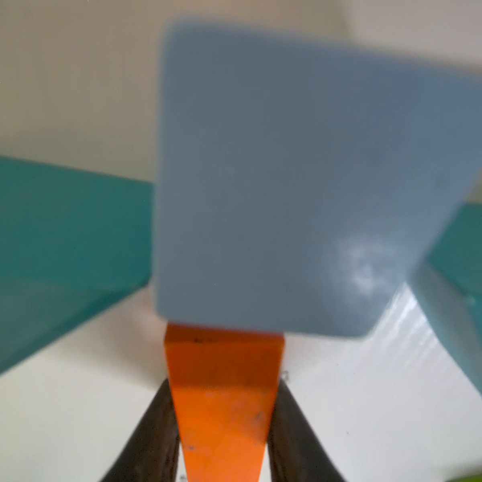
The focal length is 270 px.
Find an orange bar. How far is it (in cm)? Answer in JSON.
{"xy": [215, 432], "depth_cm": 8.1}
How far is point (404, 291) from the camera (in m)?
0.07
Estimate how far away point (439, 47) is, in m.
0.04
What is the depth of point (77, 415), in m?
0.11
